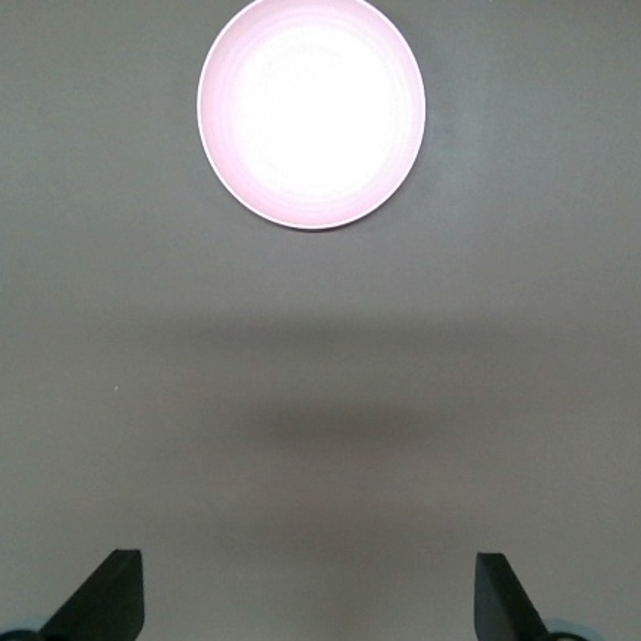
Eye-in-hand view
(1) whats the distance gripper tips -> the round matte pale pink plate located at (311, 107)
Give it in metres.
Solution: 0.436 meters
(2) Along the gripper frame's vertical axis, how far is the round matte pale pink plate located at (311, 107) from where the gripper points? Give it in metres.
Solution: up: 0.248 meters
